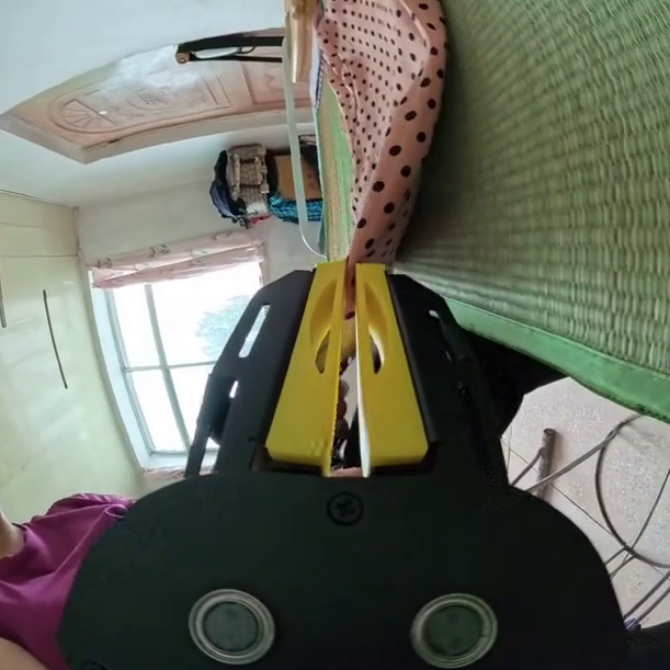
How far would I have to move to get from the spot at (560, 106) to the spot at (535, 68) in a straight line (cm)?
approximately 2.8cm
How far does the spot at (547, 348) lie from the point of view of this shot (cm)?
approximately 13.7cm
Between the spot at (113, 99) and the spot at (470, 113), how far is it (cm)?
approximately 216.8cm
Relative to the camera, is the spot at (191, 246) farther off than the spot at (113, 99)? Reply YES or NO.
YES
